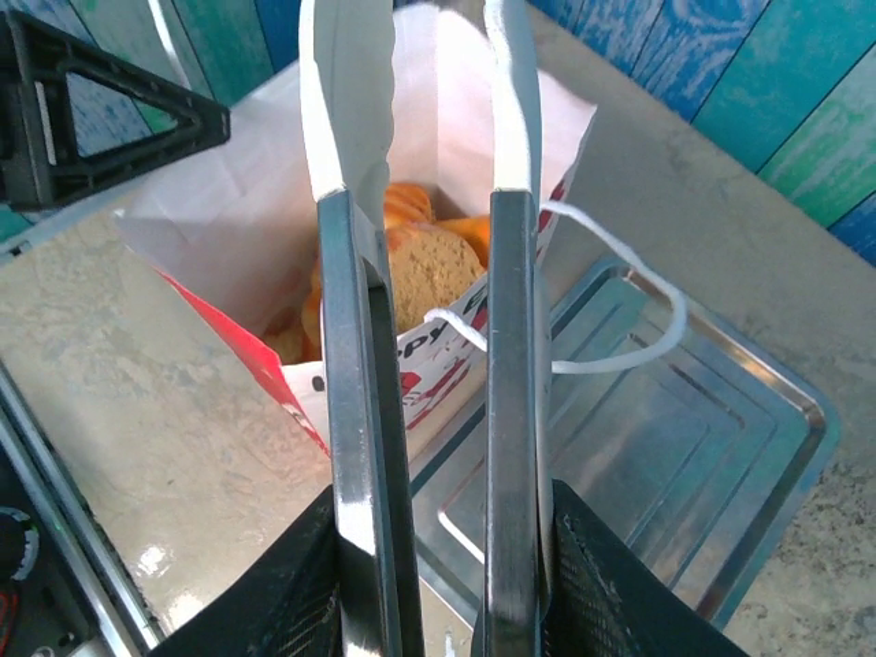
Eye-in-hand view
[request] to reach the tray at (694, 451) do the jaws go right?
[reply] yes
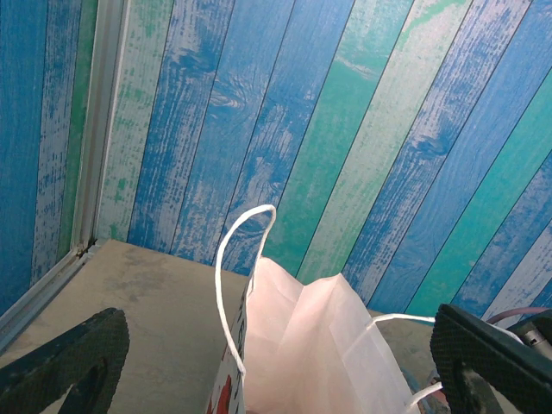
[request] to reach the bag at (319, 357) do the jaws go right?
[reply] yes
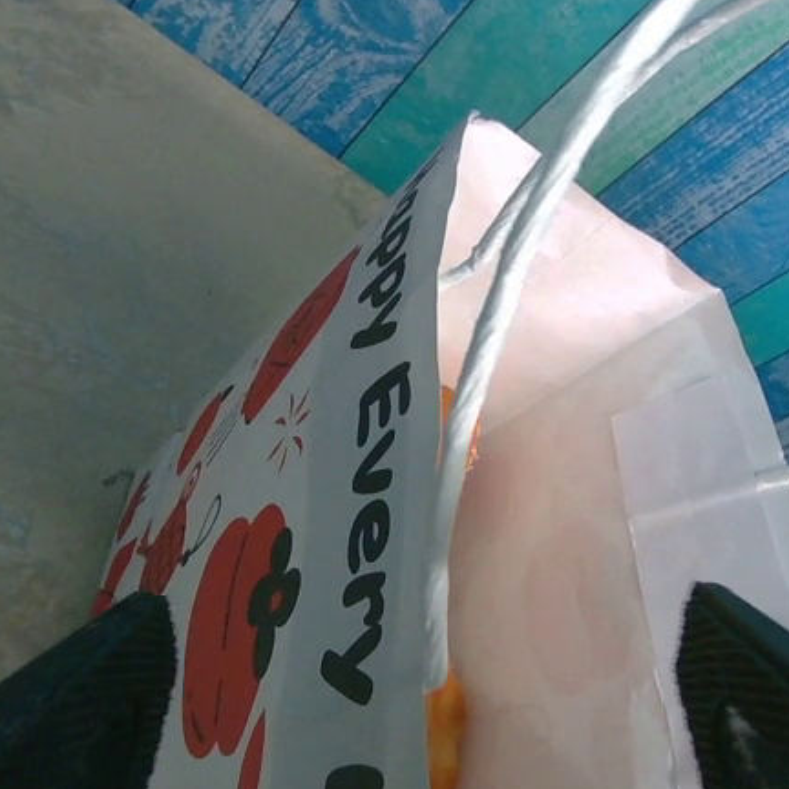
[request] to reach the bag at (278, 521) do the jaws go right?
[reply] no
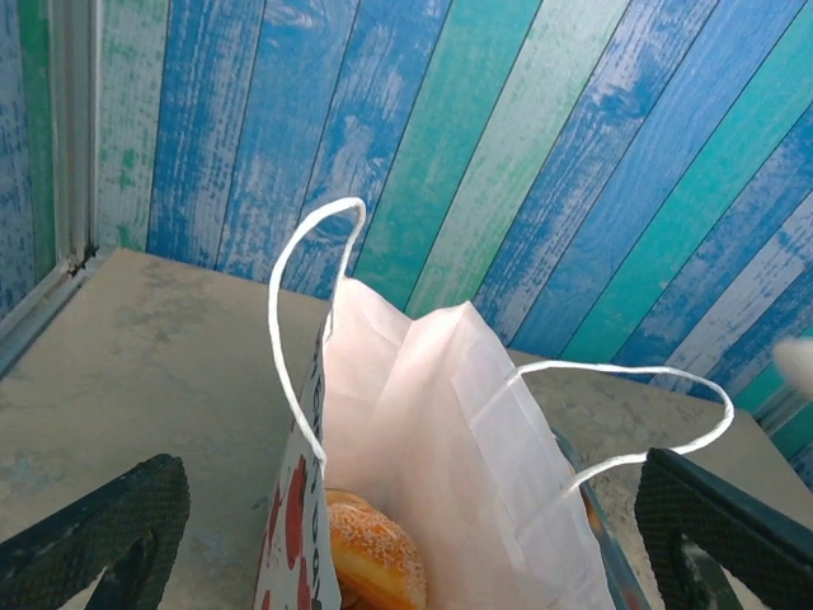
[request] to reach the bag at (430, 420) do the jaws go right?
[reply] yes
